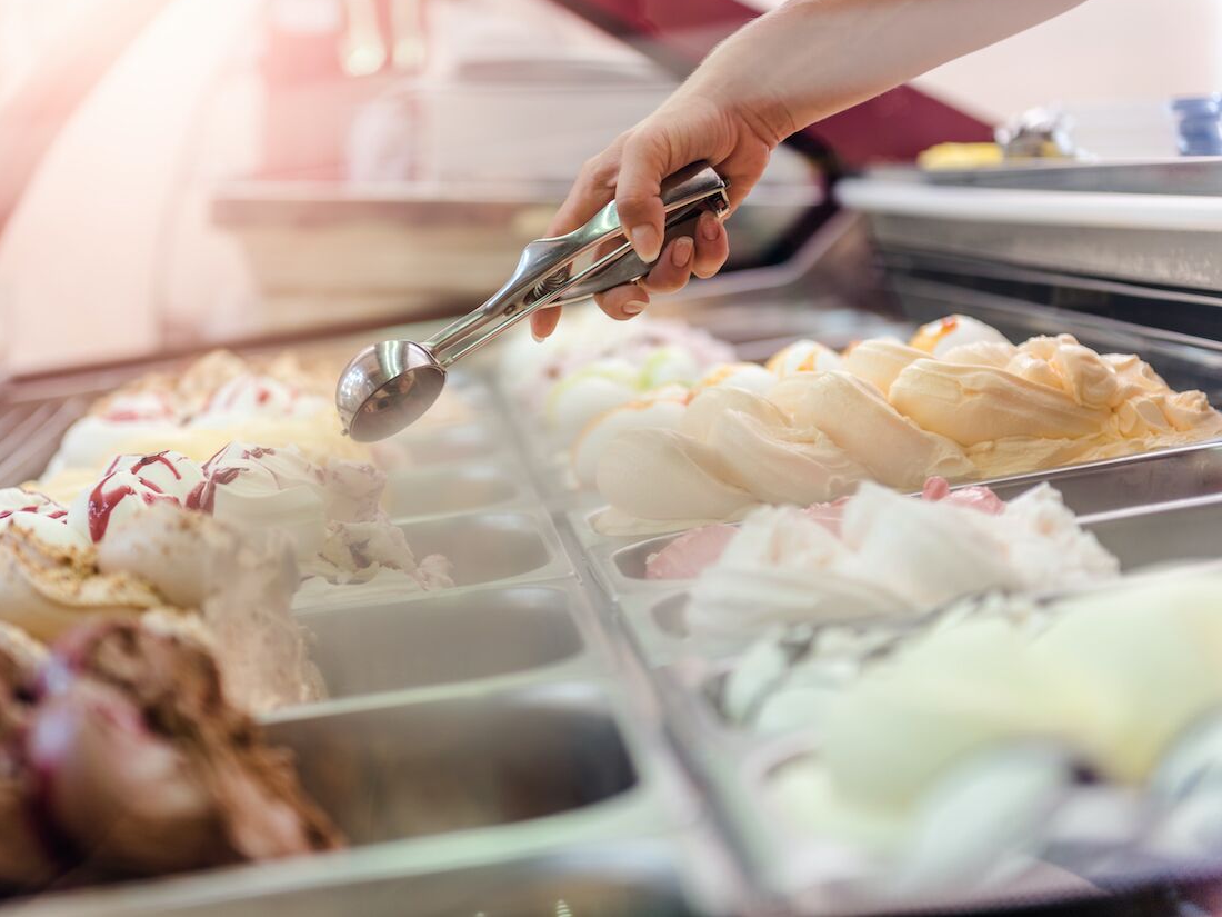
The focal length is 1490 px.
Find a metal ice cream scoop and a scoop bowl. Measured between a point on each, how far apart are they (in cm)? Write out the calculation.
Metal ice cream scoop: pixel (532, 288), depth ~ 72.6 cm
Scoop bowl: pixel (388, 389), depth ~ 74.1 cm
Gap in the image plane ~ 8.7 cm
Depth gap = 74.1 - 72.6 = 1.5 cm
Total distance = sqrt(gap in the image plane**2 + depth gap**2) = sqrt(8.7**2 + 1.5**2) = 8.8 cm
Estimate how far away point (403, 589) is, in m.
0.637
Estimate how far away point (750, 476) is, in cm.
68.6
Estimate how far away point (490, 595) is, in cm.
63.6
